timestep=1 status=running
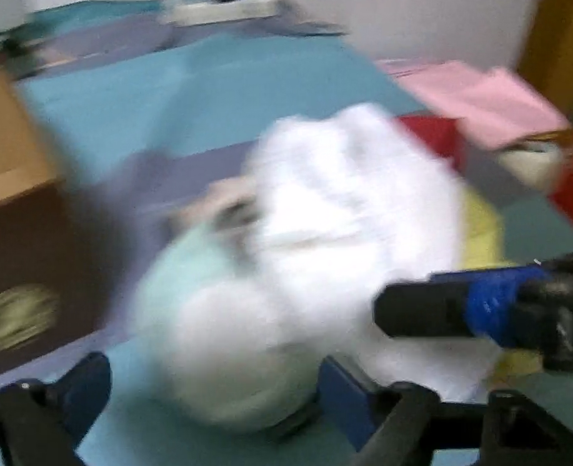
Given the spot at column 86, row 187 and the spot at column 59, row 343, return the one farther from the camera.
the spot at column 86, row 187
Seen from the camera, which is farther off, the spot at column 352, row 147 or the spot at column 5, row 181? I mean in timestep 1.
the spot at column 5, row 181
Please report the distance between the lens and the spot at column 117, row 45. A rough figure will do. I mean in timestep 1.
56cm
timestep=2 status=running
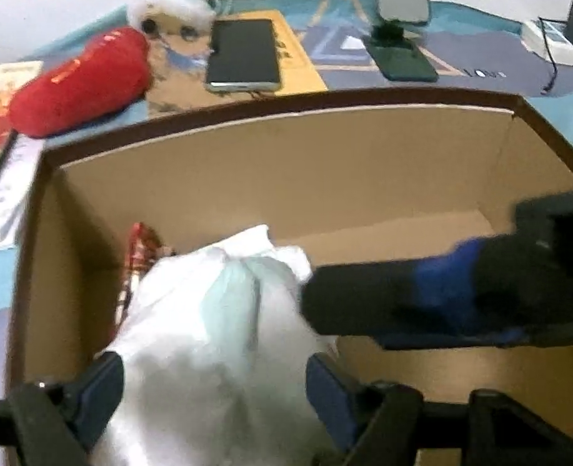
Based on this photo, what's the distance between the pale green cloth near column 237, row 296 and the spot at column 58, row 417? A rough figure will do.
13cm
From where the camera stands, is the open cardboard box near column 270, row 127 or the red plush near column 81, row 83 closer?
the open cardboard box
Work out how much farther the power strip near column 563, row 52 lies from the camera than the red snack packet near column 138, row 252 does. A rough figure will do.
29cm
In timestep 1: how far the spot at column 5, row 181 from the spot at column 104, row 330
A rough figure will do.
18cm
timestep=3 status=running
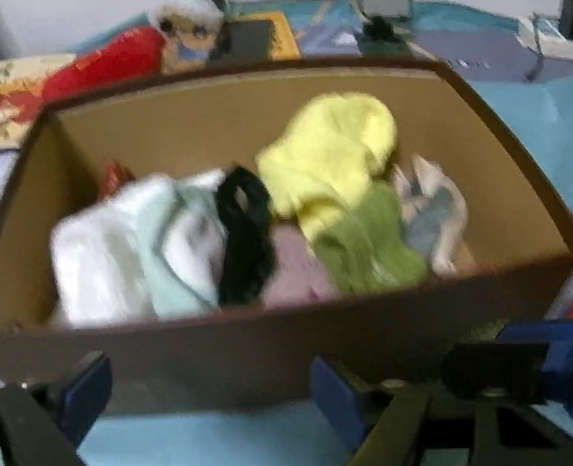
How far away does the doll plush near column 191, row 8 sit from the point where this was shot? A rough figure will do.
57cm
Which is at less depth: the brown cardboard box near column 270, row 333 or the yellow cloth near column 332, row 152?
the brown cardboard box
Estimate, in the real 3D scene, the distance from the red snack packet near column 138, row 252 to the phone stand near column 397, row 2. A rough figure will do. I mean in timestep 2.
41cm
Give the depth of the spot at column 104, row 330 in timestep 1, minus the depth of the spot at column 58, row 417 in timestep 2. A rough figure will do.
17cm
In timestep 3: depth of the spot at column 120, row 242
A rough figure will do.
25cm
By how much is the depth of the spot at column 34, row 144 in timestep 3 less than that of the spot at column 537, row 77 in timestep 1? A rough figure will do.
110cm
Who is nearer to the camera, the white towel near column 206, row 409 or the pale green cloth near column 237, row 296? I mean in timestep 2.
the white towel
